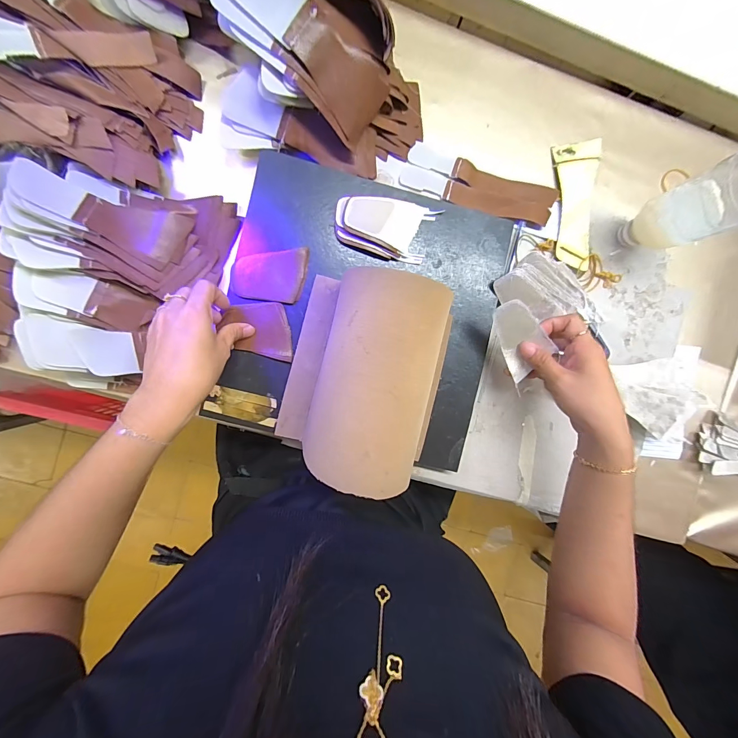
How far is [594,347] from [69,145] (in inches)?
21.49

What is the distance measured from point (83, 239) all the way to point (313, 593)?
371 mm

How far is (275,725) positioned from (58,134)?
0.495 m

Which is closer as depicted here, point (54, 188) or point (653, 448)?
point (54, 188)

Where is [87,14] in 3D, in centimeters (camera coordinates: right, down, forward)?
(-28.3, -35.7, 34.2)

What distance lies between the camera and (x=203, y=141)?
0.392m

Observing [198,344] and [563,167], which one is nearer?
[198,344]

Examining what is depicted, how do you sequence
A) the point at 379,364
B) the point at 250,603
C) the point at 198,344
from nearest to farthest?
the point at 250,603 < the point at 379,364 < the point at 198,344

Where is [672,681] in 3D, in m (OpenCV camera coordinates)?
(0.619, 0.638, 0.694)

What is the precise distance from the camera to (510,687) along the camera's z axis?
7.56 inches

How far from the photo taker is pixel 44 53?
12.69 inches

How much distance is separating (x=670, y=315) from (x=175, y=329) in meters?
0.578

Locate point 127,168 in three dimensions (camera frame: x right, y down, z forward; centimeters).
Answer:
(-24.4, -20.3, 34.4)

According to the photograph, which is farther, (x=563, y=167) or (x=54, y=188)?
(x=563, y=167)

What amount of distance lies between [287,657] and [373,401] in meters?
0.161

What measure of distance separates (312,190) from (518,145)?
10.14 inches

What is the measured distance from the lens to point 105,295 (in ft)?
1.124

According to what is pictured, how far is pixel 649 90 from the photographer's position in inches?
15.98

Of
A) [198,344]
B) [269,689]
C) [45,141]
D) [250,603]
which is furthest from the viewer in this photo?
[45,141]

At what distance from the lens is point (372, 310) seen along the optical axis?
0.271 m

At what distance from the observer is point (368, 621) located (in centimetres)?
20.2

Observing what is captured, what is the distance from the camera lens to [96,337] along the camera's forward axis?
1.133 feet

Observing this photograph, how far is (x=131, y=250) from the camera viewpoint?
340mm
